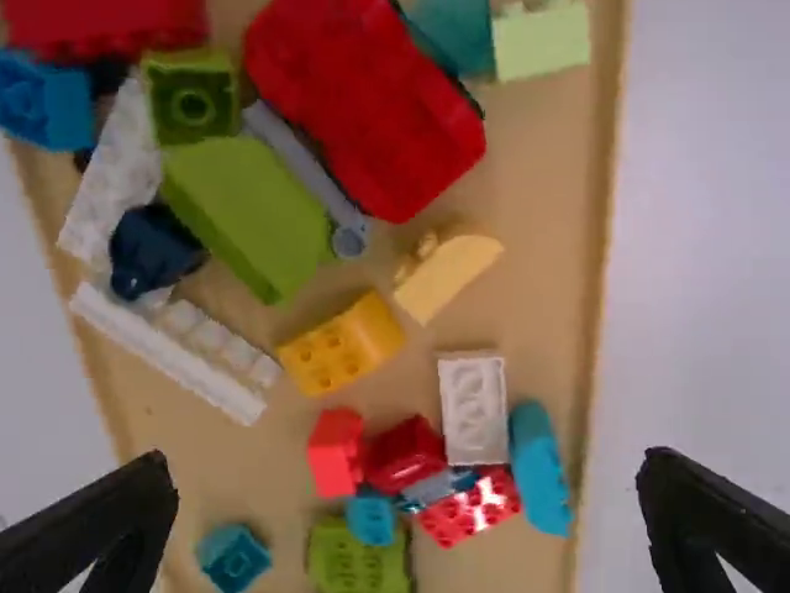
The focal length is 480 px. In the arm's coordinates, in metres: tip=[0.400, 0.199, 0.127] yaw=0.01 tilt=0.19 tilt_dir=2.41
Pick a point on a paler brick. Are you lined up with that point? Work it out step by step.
Paler brick: pixel (447, 273)
Going straight down, the gripper lands at: (445, 295)
Gap right in the picture ≈ 0.001 m
Gap up in the picture ≈ 0.009 m
Picture right, in the arm's axes = (cos(yaw), sin(yaw)) = (cos(0.01), sin(0.01)) = (1.000, 0.010)
Picture up, in the arm's axes = (-sin(yaw), cos(yaw)) = (-0.010, 1.000)
Move = gap right * picture right + gap up * picture up = 0.001 * (1.000, 0.010) + 0.009 * (-0.010, 1.000) = (0.001, 0.009) m
Target = tip + move = (0.400, 0.199) + (0.001, 0.009) = (0.401, 0.208) m
Distance to move = sqrt(0.001^2 + 0.009^2) = 0.009 m
Lined up (within 0.02 m)? 0.009 < 0.02, so yes
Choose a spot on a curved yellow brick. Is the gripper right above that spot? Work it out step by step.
Curved yellow brick: pixel (340, 346)
Going straight down, the gripper lands at: (445, 295)
Gap right in the picture ≈ -0.049 m
Gap up in the picture ≈ -0.032 m
Picture right, in the arm's axes = (cos(yaw), sin(yaw)) = (cos(0.01), sin(0.01)) = (1.000, 0.010)
Picture up, in the arm's axes = (-sin(yaw), cos(yaw)) = (-0.010, 1.000)
Move = gap right * picture right + gap up * picture up = -0.049 * (1.000, 0.010) + (-0.032) * (-0.010, 1.000) = (-0.049, -0.032) m
Target = tip + move = (0.400, 0.199) + (-0.049, -0.032) = (0.351, 0.167) m
Distance to move = sqrt((-0.049)^2 + (-0.032)^2) = 0.059 m
Lined up (within 0.02 m)? 0.059 >= 0.02, so no
